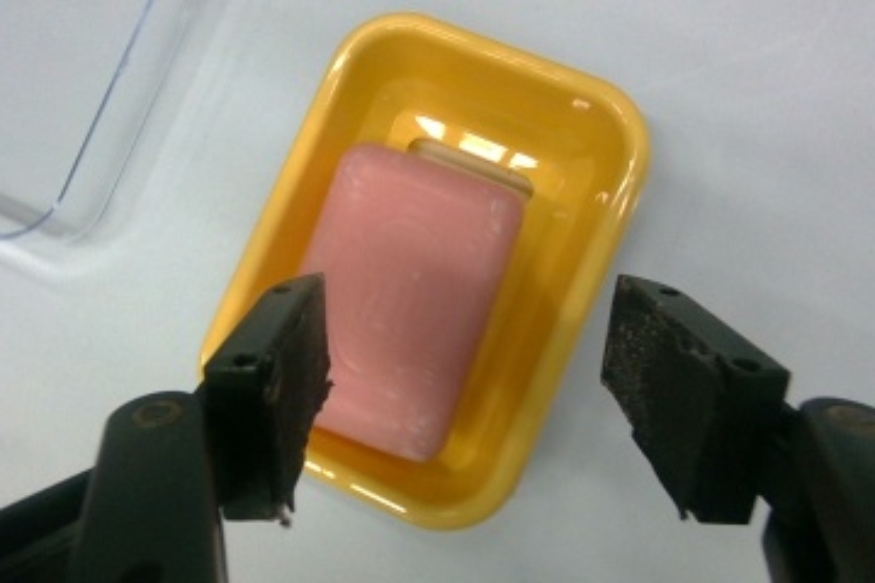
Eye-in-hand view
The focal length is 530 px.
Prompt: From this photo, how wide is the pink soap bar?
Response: About 2.0 inches

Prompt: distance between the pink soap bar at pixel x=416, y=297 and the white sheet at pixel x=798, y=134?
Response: About 5.5 inches

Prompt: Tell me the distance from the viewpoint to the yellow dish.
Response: About 5.7 inches

